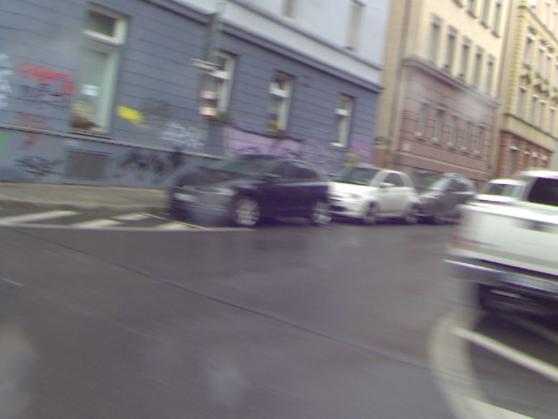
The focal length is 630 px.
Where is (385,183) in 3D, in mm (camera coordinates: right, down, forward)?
(3077, -704, 17863)

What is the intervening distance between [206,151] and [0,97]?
5560mm

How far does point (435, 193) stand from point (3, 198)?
12319 mm

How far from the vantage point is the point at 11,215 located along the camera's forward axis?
35.3 ft

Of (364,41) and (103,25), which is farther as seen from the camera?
(364,41)

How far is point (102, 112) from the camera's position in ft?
50.6

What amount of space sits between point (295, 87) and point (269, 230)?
330 inches

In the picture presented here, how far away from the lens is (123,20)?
1497 cm

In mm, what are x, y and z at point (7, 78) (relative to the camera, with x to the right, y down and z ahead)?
(-5255, -2508, 13046)

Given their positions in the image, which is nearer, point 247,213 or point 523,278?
point 523,278

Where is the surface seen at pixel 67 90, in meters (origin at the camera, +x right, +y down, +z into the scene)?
(-4.44, -2.45, 13.97)

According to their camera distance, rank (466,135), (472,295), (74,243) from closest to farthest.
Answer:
(472,295) → (74,243) → (466,135)

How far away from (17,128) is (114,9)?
337 cm

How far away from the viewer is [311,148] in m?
21.2

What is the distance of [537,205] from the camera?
25.3 feet

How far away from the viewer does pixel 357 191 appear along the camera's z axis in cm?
1613

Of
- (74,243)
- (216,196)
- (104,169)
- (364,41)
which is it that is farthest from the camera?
(364,41)

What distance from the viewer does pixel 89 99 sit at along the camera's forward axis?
15169mm

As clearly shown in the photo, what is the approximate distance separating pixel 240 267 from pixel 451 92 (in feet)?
77.4

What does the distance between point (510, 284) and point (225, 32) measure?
41.8 feet

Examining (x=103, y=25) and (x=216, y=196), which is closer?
(x=216, y=196)

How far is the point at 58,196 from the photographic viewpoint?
12.8 metres

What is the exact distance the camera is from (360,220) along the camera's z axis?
16.1m
